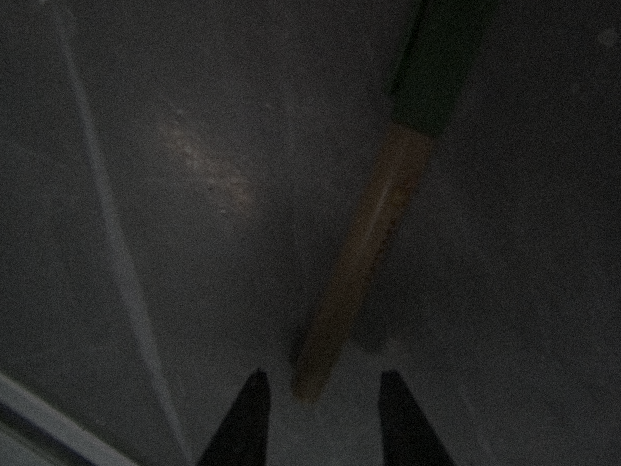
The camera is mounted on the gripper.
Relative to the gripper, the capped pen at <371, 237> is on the right.
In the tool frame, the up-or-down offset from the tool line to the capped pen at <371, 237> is 4.0 centimetres up.
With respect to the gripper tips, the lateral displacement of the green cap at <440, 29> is 2.7 centimetres to the right.
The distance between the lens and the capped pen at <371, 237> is 8.5 centimetres.
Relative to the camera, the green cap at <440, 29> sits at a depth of 7.4 centimetres.
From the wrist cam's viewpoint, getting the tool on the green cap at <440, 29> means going up.
